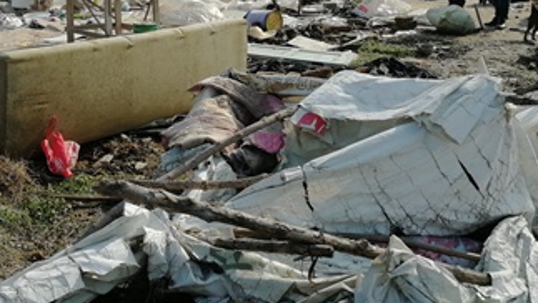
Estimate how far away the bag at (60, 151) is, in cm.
430.4
